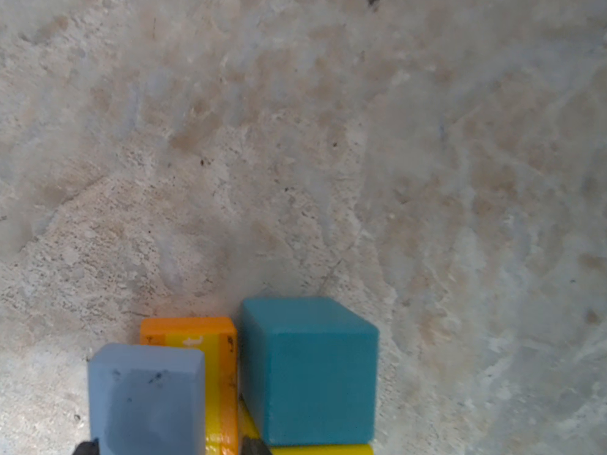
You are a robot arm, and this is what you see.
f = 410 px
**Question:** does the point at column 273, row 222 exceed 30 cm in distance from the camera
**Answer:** No

